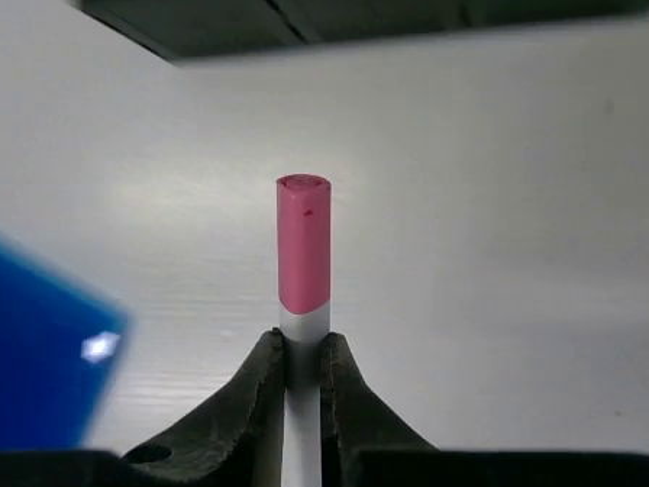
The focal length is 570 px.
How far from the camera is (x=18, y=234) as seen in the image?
340 mm

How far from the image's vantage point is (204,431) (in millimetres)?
82

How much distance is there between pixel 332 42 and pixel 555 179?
12.9 centimetres

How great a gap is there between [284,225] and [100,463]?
0.09 meters

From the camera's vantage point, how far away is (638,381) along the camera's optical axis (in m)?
0.27

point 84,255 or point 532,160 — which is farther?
point 84,255

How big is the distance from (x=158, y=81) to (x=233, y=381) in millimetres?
249

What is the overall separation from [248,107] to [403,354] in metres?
0.15

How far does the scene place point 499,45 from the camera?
0.28 m

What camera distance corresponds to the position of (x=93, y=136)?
1.068ft

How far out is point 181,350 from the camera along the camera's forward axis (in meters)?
0.32

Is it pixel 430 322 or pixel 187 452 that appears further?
pixel 430 322

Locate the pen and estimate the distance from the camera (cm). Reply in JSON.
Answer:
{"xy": [303, 255], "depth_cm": 12.1}

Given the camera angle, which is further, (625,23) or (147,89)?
(147,89)

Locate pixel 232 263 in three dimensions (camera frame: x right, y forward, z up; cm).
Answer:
(-5.0, 31.1, -1.1)

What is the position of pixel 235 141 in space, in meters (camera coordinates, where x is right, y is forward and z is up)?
(-0.048, 0.307, 0.054)

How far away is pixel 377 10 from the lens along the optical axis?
0.25 meters

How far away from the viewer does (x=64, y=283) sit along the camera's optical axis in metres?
0.33
